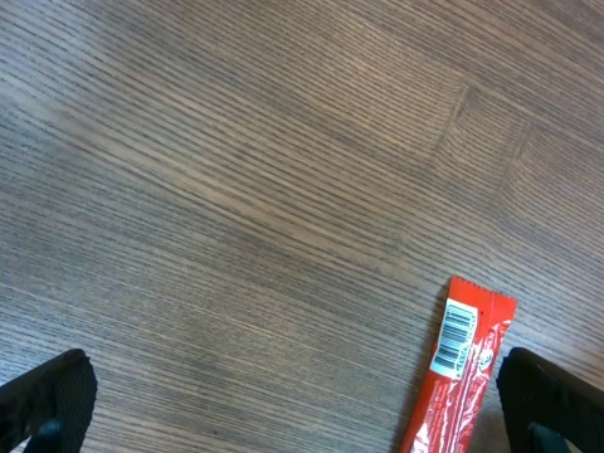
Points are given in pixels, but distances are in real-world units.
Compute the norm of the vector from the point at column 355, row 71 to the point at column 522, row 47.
8.1 cm.
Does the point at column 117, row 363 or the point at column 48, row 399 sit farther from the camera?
The point at column 117, row 363.
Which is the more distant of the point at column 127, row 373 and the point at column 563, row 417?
The point at column 127, row 373.
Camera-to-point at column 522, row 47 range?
18.5 cm.
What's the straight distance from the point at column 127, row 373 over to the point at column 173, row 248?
5.2 cm.
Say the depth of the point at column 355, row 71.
17.0 cm.
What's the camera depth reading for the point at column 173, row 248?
16.0 cm.
